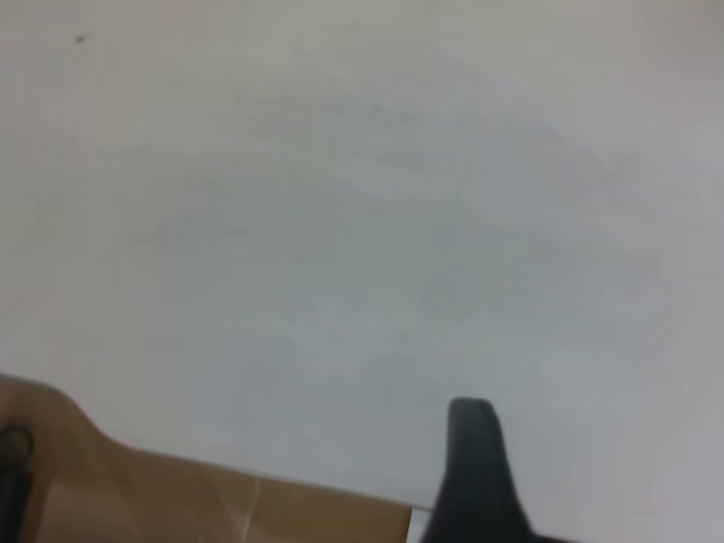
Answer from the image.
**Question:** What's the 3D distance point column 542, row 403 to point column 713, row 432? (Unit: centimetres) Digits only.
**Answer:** 10.2

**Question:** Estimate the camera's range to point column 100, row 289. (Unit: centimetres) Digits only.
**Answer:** 43.3

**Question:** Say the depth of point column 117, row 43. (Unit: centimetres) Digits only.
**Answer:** 50.1

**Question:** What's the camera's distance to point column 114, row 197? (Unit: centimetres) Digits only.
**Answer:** 45.7

